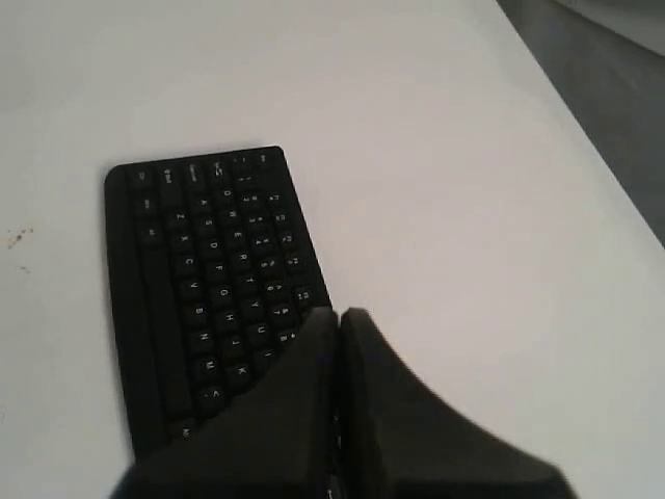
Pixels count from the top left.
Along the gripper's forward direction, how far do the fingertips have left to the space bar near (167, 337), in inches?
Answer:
Roughly 8 in.
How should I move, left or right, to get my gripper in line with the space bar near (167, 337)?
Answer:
Left.
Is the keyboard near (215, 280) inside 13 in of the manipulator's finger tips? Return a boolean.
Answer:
True
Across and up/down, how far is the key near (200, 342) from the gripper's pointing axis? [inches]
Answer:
Left by 3 in, then down by 5 in.
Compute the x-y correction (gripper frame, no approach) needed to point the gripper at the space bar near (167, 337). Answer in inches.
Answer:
Left by 4 in, then down by 4 in.
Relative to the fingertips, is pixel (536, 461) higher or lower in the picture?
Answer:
Lower.
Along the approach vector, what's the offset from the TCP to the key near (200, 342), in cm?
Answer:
Roughly 19 cm.
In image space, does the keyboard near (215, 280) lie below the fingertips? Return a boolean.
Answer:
False.
